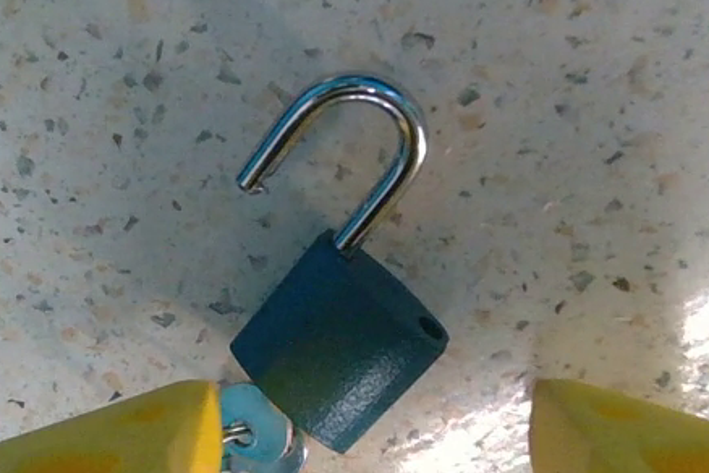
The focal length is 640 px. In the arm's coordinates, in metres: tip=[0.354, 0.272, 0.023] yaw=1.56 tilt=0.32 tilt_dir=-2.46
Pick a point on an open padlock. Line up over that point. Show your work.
Open padlock: pixel (337, 342)
Going straight down, the gripper lands at: (375, 413)
Error right in the image ≈ -0.005 m
Error up in the image ≈ 0.013 m
Image right, in the arm's axes = (cos(yaw), sin(yaw)) = (cos(1.56), sin(1.56)) = (0.011, 1.000)
Image up, in the arm's axes = (-sin(yaw), cos(yaw)) = (-1.000, 0.011)
Move = error right * image right + error up * image up = -0.005 * (0.011, 1.000) + 0.013 * (-1.000, 0.011) = (-0.013, -0.005) m
New position = tip + move = (0.354, 0.272) + (-0.013, -0.005) = (0.341, 0.267) m
Length of the move = sqrt((-0.013)^2 + (-0.005)^2) = 0.014 m
Lined up to begin with (within 0.02 m)? 0.014 < 0.02, so yes
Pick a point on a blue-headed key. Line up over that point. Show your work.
Blue-headed key: pixel (259, 439)
Going straight down, the gripper lands at: (375, 413)
Error right in the image ≈ -0.023 m
Error up in the image ≈ -0.013 m
Image right, in the arm's axes = (cos(yaw), sin(yaw)) = (cos(1.56), sin(1.56)) = (0.011, 1.000)
Image up, in the arm's axes = (-sin(yaw), cos(yaw)) = (-1.000, 0.011)
Move = error right * image right + error up * image up = -0.023 * (0.011, 1.000) + (-0.013) * (-1.000, 0.011) = (0.013, -0.023) m
New position = tip + move = (0.354, 0.272) + (0.013, -0.023) = (0.367, 0.249) m
Length of the move = sqrt(0.013^2 + (-0.023)^2) = 0.026 m
Lined up to begin with (within 0.02 m)? 0.026 >= 0.02, so no
